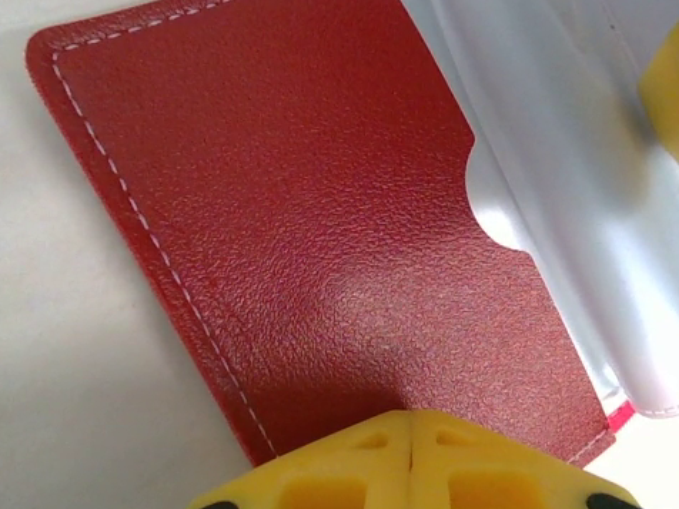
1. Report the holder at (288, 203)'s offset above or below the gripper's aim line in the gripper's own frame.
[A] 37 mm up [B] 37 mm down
A
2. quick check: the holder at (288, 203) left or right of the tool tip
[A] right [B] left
B
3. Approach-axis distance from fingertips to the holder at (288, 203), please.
14 mm
